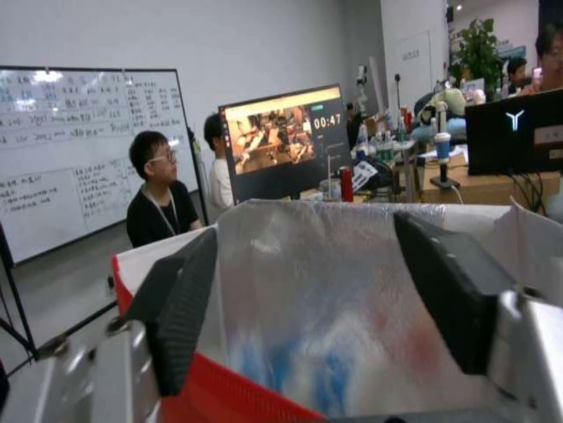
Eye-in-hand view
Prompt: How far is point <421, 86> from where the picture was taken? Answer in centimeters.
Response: 480.5 cm

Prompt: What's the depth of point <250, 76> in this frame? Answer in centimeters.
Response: 354.2 cm

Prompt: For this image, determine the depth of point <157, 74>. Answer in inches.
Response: 98.9 in

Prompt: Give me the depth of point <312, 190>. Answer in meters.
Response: 1.385 m

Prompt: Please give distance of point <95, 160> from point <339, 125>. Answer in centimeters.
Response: 180.3 cm

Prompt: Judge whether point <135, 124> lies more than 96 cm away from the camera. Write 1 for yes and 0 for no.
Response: 1

